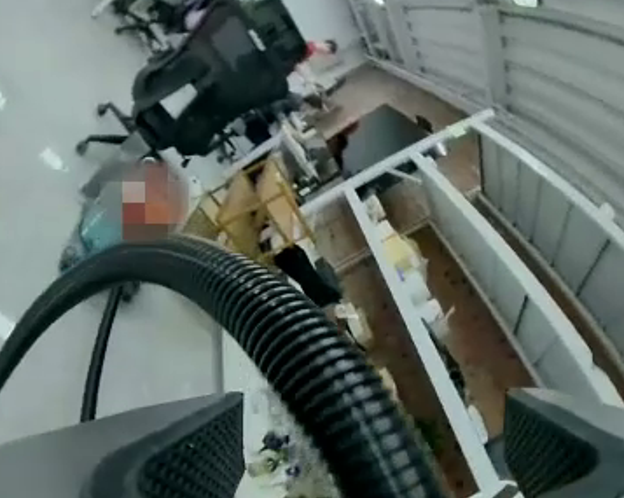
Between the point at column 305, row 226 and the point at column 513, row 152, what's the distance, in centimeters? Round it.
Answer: 110 cm.
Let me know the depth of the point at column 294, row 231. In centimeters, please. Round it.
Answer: 139 cm.
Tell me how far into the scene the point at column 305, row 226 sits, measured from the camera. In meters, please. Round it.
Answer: 1.20 m.
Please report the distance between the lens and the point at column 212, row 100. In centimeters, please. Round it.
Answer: 120 cm.
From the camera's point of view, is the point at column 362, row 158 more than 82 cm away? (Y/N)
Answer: Y.
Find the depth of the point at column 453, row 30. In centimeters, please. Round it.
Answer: 227 cm.
